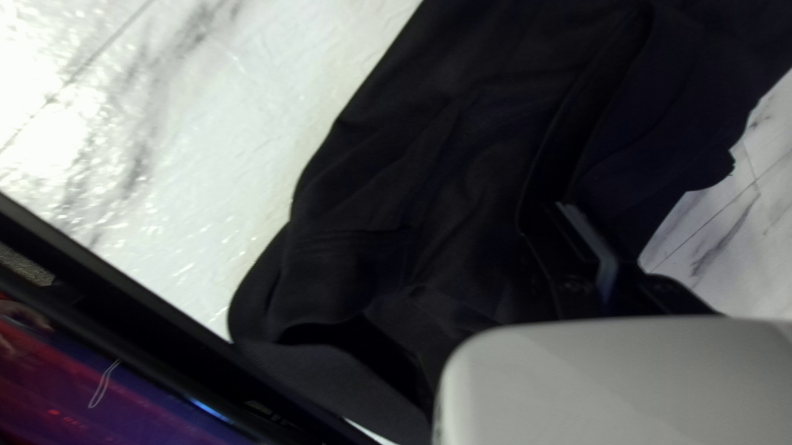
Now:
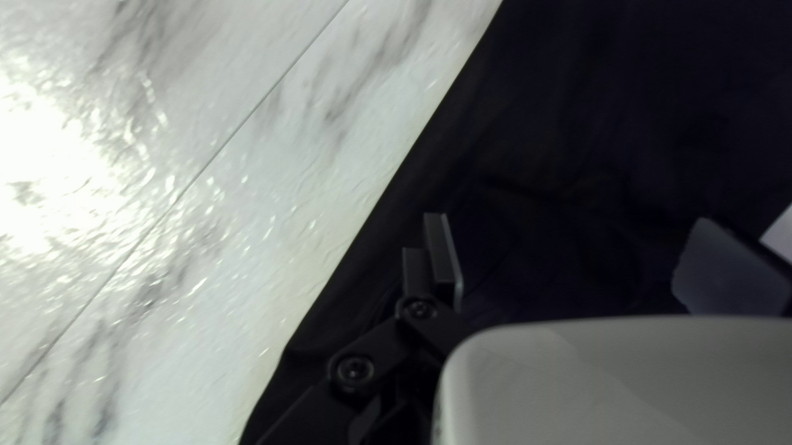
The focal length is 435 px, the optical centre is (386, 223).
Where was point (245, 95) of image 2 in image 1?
out of view
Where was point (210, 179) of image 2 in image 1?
out of view
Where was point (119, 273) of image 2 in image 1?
out of view
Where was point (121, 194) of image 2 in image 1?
out of view
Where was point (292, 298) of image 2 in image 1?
[352, 65]
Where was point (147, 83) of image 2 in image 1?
out of view
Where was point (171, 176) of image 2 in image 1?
out of view
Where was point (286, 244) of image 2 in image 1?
out of view
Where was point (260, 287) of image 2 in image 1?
[322, 45]
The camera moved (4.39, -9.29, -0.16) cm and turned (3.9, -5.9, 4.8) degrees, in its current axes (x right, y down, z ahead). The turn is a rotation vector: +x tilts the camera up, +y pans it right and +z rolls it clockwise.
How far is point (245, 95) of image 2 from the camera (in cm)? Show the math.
In image 1: out of view, so can't triangulate
Depth ≈ 17.7 cm
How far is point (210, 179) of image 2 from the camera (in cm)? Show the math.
In image 1: out of view, so can't triangulate
Depth ≈ 18.3 cm
